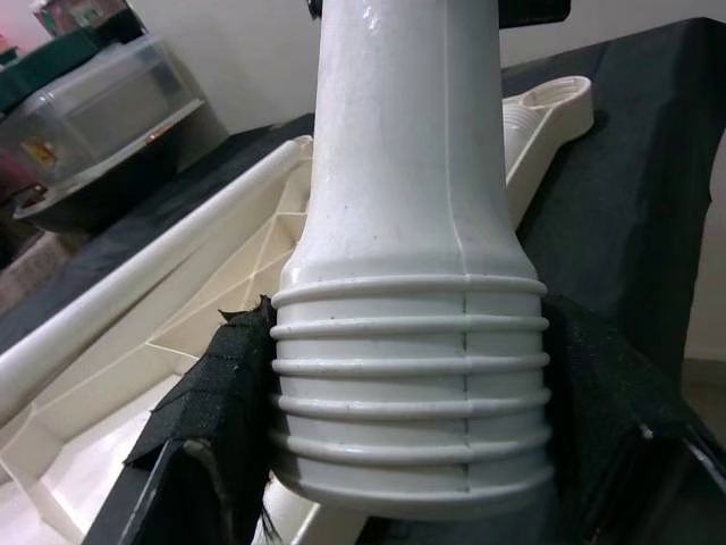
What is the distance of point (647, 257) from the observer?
26.7 centimetres

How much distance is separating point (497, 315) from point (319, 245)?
0.105ft

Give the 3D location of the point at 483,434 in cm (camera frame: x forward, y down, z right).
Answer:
(6.7, 2.4, 1.7)

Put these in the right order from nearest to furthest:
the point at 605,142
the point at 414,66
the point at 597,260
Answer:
the point at 414,66
the point at 597,260
the point at 605,142

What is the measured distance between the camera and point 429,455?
0.06 meters

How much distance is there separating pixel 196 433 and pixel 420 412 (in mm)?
31

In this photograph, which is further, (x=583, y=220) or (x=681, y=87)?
(x=681, y=87)

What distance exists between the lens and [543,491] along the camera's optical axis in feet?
0.23

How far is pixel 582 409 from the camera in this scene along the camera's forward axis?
0.229 feet

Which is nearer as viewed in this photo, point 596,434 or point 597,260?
point 596,434

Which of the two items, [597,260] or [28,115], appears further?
[28,115]

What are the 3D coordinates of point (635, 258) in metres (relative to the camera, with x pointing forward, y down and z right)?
(0.266, -0.008, 0.158)

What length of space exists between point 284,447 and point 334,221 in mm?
39

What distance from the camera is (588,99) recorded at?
36.1 centimetres

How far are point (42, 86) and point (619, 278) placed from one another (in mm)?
840

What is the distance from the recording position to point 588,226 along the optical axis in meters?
0.30

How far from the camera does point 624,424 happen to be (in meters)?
0.06

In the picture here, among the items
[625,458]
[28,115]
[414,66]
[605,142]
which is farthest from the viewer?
[28,115]

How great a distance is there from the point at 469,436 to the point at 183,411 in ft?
0.14

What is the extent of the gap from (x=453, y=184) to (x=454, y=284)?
0.066 ft

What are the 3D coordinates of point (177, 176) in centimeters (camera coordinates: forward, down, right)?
(91.9, -19.0, -37.4)

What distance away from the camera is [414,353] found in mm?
68

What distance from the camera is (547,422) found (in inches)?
2.97
